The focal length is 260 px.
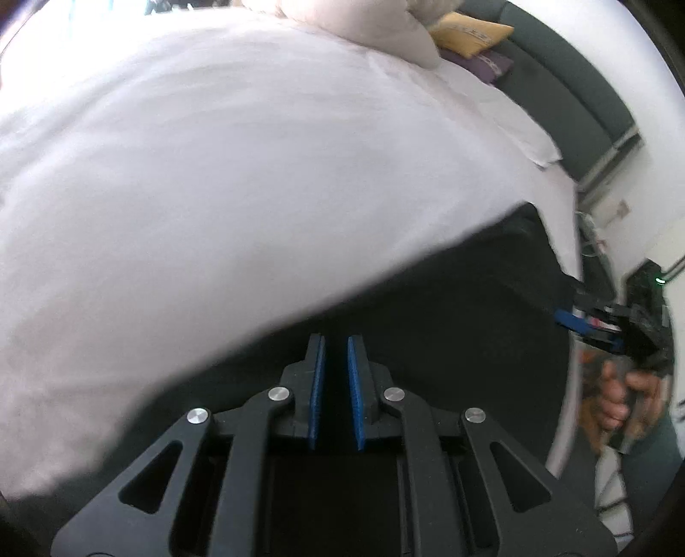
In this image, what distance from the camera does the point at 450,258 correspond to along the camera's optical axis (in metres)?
0.203

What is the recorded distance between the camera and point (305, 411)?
0.068 meters

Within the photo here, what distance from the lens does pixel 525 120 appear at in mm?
825

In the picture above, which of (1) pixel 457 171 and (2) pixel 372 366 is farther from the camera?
(1) pixel 457 171

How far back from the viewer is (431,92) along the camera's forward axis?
554 mm

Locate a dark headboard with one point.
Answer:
[556,86]

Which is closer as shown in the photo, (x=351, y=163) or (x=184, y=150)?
(x=184, y=150)

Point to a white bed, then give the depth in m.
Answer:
(257,149), 0.202 m

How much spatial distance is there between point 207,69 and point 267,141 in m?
0.218

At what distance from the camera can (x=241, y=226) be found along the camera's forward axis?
16.2cm

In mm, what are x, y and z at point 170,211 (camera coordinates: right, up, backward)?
(-111, 44, -146)

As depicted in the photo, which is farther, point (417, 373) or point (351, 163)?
point (351, 163)

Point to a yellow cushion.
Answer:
[470,28]

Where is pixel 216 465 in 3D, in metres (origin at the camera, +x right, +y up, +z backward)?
(-0.036, -0.055, -0.057)

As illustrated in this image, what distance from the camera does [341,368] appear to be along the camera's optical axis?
0.419 feet

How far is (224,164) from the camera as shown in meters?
0.182

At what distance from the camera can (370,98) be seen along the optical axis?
352 millimetres

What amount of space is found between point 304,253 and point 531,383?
0.207 meters

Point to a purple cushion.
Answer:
(488, 64)

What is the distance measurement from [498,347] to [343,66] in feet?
1.835

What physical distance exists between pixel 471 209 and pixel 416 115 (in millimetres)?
229
